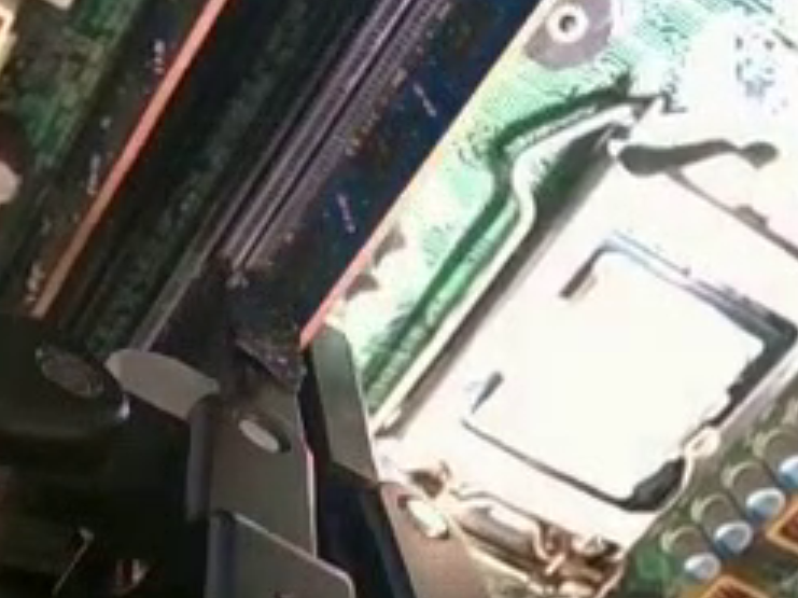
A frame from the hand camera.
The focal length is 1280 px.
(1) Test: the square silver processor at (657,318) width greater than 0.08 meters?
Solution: no
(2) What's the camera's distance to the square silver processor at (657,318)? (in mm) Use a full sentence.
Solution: The range from the camera to the square silver processor at (657,318) is 184 millimeters.
